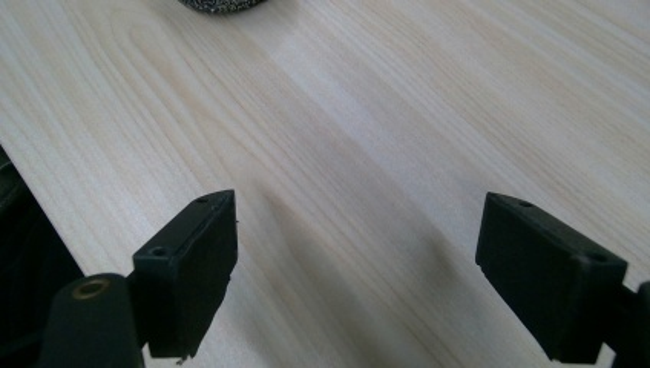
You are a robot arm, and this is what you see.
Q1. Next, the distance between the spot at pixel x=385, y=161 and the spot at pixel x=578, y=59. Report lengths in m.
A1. 0.091 metres

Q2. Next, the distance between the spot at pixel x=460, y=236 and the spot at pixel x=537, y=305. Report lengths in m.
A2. 0.048 metres

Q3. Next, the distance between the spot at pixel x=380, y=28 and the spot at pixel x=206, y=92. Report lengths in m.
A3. 0.079 metres

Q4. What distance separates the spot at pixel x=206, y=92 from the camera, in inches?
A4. 5.4 inches

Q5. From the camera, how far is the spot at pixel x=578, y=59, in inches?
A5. 5.3 inches

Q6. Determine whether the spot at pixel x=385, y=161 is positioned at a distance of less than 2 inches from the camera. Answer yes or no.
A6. no

